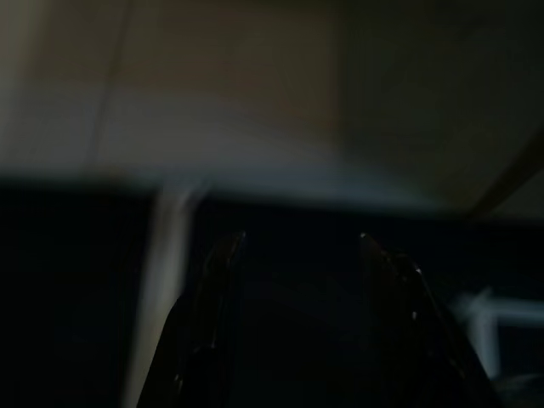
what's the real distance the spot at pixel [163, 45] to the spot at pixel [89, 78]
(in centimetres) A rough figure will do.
19 centimetres
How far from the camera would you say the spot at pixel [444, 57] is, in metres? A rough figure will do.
0.88 metres
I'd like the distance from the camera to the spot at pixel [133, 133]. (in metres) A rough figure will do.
0.76 metres
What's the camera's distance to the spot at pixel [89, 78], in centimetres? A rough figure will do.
80 centimetres
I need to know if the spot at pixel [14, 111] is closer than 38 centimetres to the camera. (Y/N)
N
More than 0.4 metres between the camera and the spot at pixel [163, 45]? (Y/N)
Y
